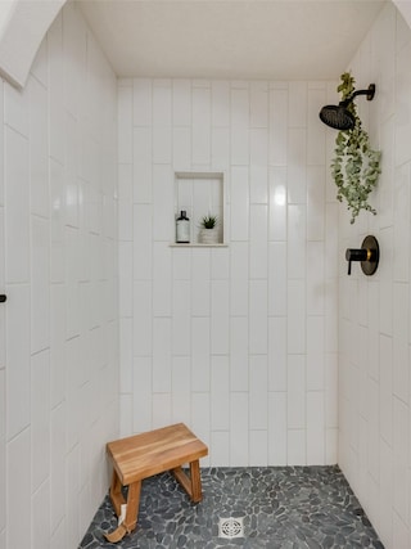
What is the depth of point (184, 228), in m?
1.793
